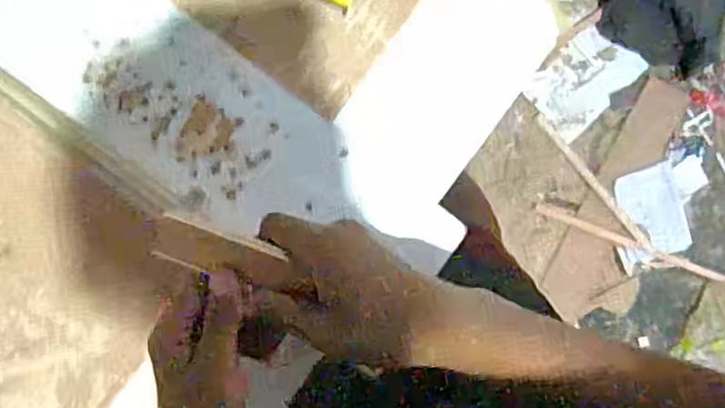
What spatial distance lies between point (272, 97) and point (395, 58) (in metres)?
0.12

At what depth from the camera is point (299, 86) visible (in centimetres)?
53.3

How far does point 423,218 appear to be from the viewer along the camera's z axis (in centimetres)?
54.7

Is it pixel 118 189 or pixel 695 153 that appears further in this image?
pixel 695 153

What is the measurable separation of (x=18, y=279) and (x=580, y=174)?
1173 mm

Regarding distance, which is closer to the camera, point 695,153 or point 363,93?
point 363,93

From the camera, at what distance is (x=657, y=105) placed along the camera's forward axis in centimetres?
145.1

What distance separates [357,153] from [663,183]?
1.17 metres

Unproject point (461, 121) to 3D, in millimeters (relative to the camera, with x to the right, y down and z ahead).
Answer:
(90, -76, 571)

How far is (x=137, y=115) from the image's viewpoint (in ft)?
1.64

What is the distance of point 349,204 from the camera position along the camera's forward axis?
53.9 centimetres

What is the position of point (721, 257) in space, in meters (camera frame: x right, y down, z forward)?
(0.838, 0.118, 1.523)

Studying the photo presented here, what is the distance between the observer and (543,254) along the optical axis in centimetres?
143.7

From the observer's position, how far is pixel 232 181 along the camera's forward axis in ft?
1.71

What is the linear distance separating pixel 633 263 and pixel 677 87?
41.7cm

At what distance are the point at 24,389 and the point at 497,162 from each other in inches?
41.70

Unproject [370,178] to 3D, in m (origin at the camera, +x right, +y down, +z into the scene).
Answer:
(0.006, -0.024, 0.544)

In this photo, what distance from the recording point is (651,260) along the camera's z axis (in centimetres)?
148.4

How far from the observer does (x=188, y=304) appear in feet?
1.31

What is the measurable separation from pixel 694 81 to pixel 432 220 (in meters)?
1.19
